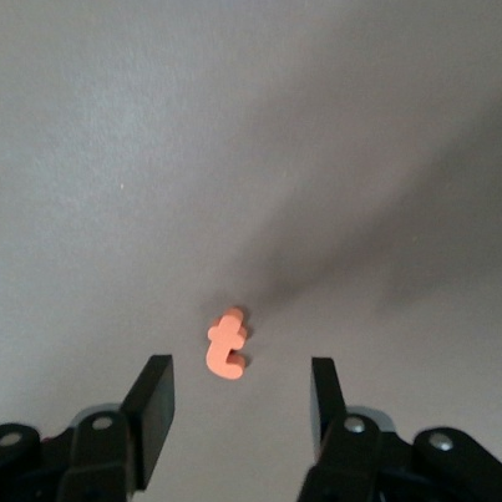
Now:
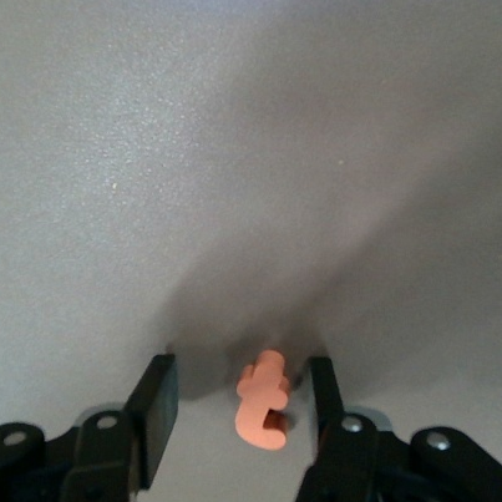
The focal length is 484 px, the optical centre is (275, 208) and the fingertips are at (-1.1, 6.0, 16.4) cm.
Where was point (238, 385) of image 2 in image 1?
[209, 332]
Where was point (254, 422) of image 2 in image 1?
[220, 359]
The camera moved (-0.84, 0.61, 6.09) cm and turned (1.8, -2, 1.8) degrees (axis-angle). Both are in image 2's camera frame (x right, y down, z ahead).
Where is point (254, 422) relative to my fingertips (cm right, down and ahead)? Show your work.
Match in image 1: (220, 359)
Lens distortion: small
Without the rotation = (220, 359) rotated by (-1.8, 2, -1.8) degrees = (242, 377)
Parallax in y = 377 - 422 = -45 px
Pixels from centre = 377 - 208 = 169 px
Depth = (focal length · move down - pixels from centre · move ahead) / parallax = (484 · 0.61 - 169 · 6.09) / (-45) = (295.24 - 1029.21) / (-45) = -733.97 / (-45) = 16.3 cm
Right of the camera = (x - centre x) · depth / focal length = (254 - 275) · 16.3 / 484 = -0.7 cm
Down from the camera = (y - centre y) · depth / focal length = (422 - 208) · 16.3 / 484 = 7.2 cm
Offset = (right, down, depth) - fingertips = (-0.7, 7.2, 16.3) - (-1.1, 6.0, 16.4) = (0.4, 1.2, -0.1) cm
Would the fingertips close on that exact spot? maybe
